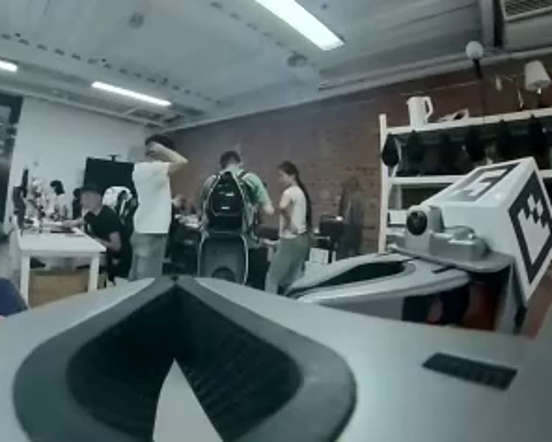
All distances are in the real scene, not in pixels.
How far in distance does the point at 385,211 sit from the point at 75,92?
4522mm

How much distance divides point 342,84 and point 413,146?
1.463 m

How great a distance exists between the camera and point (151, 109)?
4462mm

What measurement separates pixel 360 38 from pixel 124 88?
3.053 m

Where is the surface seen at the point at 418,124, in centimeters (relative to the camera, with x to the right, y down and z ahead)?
(127.3, -75.5, 240.8)

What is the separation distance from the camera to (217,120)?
4.688 meters

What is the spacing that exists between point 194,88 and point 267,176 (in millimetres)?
1904

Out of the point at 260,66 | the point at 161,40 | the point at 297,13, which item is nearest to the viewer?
the point at 297,13

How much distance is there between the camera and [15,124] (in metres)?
3.286

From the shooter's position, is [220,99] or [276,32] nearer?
[276,32]

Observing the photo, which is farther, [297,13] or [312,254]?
[312,254]

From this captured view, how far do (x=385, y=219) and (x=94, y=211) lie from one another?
103.70 inches

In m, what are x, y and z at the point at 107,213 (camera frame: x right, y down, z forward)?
(-1.535, -0.002, 2.326)

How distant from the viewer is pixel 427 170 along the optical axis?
2431 mm

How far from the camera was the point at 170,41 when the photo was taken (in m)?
2.583

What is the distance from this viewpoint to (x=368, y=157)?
3302mm

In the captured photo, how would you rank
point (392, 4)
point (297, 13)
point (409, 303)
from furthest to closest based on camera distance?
1. point (392, 4)
2. point (297, 13)
3. point (409, 303)

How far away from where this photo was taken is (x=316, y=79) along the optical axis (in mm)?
3519

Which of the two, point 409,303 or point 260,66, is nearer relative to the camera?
point 409,303

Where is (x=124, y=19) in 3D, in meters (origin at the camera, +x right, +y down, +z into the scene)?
(-1.397, -1.979, 2.004)

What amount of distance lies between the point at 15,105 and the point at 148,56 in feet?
9.735

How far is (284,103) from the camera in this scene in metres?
3.901

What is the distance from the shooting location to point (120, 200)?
3458mm
